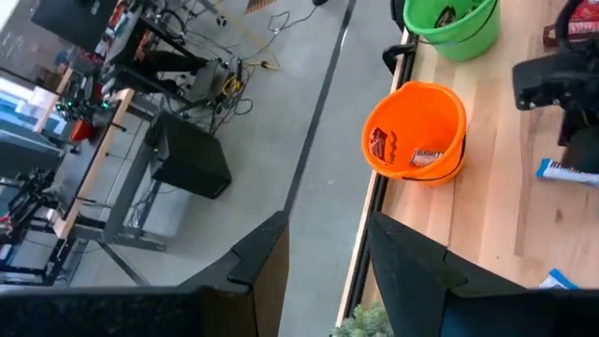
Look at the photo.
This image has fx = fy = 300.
lens-to-orange basket at pixel (416,120) distance (cm): 56.7
the orange basket at pixel (416,120) span across (cm): 16.7
